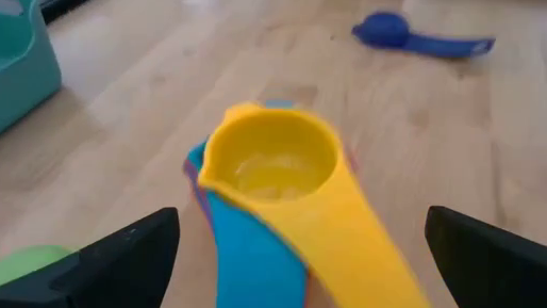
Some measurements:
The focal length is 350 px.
(1) How far is the dark blue cup at (393, 31) from where the picture was taken in millimeters? No need to be exact. Answer in JSON.
Solution: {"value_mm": 341}
(2) Of the spot at pixel (181, 288) and the light blue handle at (257, 281), which has the smaller depth? Answer in JSON.
Solution: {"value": "light blue handle at (257, 281)"}
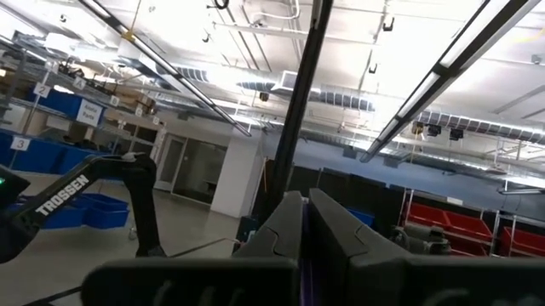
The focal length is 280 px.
(3) How far is the arm marked TROSSEN at (66, 192) from where the picture was taken in millimeters? No need to be exact. Answer in JSON.
Solution: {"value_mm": 528}
(4) Of the spot at pixel (43, 73) and the spot at pixel (181, 165), which has the smaller depth? Answer in JSON.
Solution: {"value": "spot at pixel (43, 73)"}
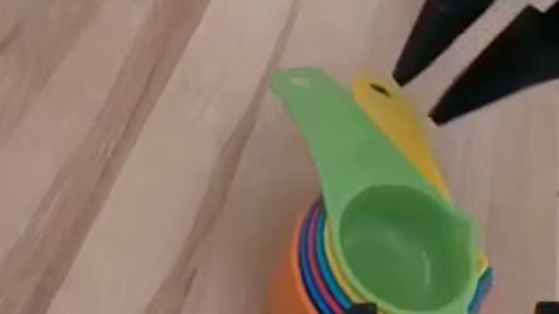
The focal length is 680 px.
(5) How far is the green handle at (312, 116) from where the picture was taken in millimeters? No need to be exact. Answer in JSON.
Solution: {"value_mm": 279}
(6) Of the spot at pixel (231, 158) and the spot at pixel (503, 103), which has the smaller depth? Answer in JSON.
Solution: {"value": "spot at pixel (231, 158)"}
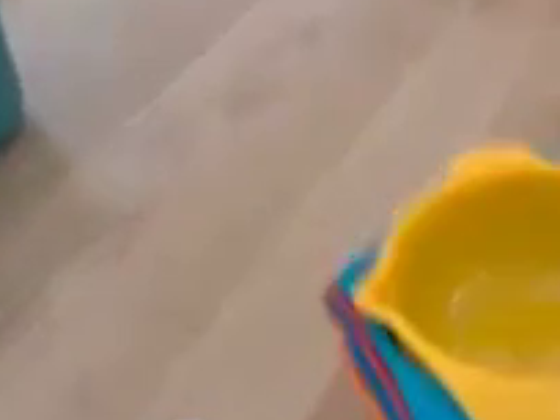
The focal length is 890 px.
(7) How far is the spot at pixel (407, 75) from where the picture was taken in millimeters? No need to be exact. Answer in JSON.
Solution: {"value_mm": 362}
(8) Of the spot at pixel (333, 179) and the spot at pixel (267, 402), which has the smaller depth? Answer in JSON.
Solution: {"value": "spot at pixel (267, 402)"}
